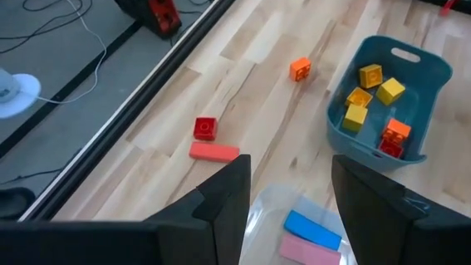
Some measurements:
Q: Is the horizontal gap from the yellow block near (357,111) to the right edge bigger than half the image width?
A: no
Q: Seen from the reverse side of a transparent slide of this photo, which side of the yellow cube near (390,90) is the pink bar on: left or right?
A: right
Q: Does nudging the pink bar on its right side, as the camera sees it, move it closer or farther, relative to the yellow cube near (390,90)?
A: farther
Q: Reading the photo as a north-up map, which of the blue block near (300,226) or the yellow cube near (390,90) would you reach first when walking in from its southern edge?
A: the blue block
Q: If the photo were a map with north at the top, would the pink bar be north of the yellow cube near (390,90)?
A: no
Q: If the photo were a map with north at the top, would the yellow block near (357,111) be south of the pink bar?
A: no
